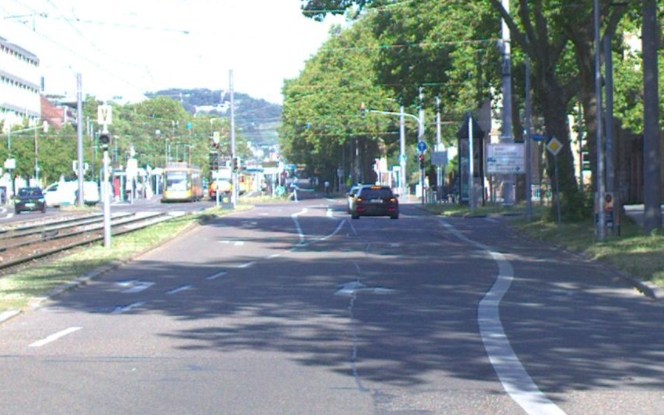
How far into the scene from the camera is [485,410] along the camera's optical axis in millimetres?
18428

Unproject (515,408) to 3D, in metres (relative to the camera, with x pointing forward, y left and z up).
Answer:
(18.55, -1.27, -1.38)

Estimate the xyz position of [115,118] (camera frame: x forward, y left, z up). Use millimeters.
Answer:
(61904, 4979, 2026)

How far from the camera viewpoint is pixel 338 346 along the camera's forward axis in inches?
994

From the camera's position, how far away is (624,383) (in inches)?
817

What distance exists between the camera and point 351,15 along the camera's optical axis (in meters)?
75.2

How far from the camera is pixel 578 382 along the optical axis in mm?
20944

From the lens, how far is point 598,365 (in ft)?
76.0

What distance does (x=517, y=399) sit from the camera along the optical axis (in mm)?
19441

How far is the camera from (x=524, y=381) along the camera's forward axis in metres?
21.0

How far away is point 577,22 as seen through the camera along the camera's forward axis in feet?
236
